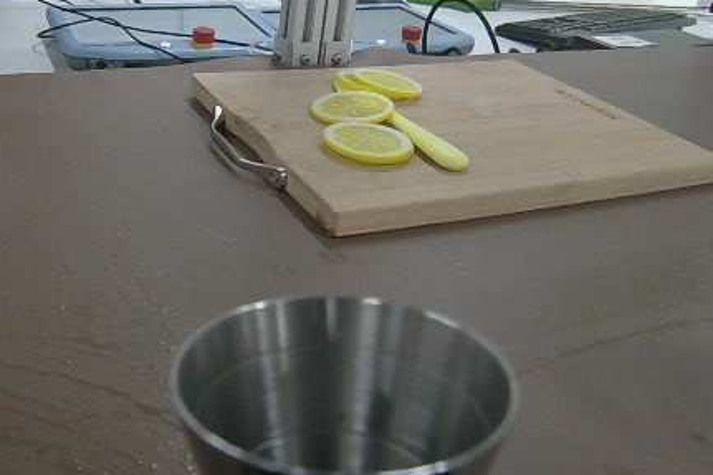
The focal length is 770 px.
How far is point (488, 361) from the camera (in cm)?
16.9
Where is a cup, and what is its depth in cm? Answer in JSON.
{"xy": [346, 421], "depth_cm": 18.6}
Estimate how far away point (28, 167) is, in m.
0.473
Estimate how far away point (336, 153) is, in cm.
48.9
